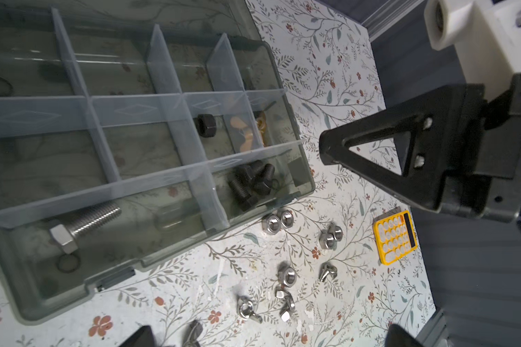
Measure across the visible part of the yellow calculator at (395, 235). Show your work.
Physical size ~ 9.6 cm
Edges: (389, 212), (401, 258)
Size in the image = sqrt((401 - 389)**2 + (258 - 212)**2) = 48 px
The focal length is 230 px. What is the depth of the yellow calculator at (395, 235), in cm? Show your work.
Depth = focal length * physical size / size in the image = 230 * 9.6 / 48 = 46.0 cm
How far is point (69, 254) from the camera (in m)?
0.20
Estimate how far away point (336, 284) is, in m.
0.39
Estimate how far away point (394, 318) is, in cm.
47.3
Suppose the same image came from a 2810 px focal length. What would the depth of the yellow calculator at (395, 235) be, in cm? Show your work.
Depth = focal length * physical size / size in the image = 2810 * 9.6 / 48 = 562.0 cm
